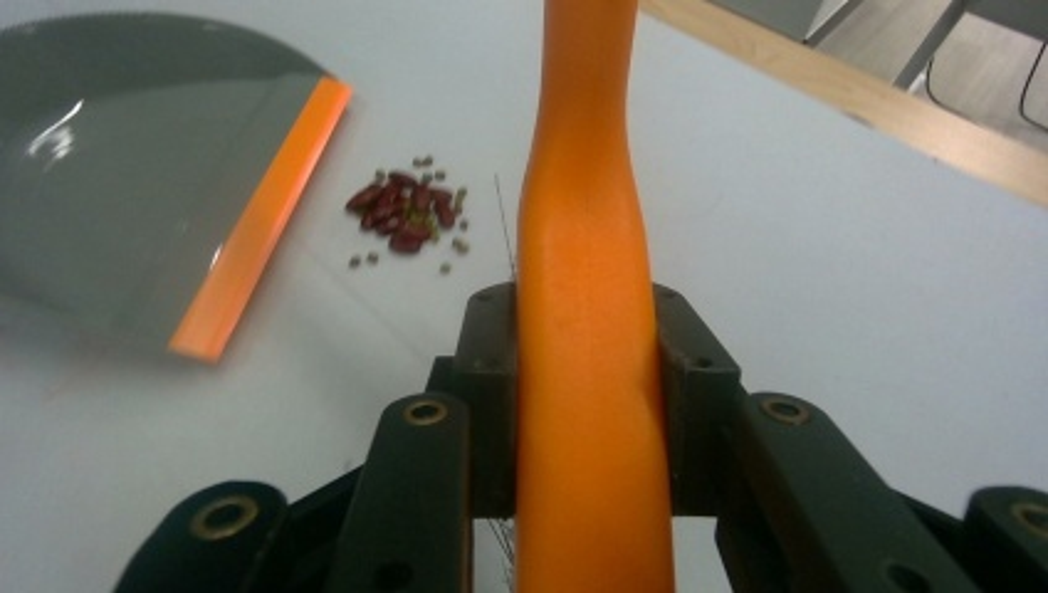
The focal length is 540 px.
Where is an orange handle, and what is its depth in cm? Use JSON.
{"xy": [594, 542], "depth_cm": 7.1}
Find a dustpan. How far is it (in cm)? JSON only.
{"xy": [169, 117], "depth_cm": 29.0}
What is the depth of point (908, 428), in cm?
21.4
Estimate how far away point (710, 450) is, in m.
0.078
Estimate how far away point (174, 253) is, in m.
0.238
